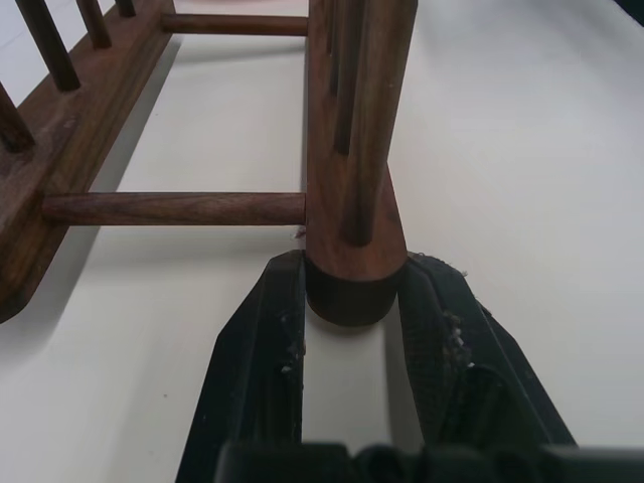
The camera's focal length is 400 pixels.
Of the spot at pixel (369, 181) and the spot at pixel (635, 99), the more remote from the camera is the spot at pixel (635, 99).
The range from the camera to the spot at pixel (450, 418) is 6.8cm.
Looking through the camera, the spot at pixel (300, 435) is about 7.7cm away.
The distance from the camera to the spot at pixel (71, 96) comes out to 14.3cm.
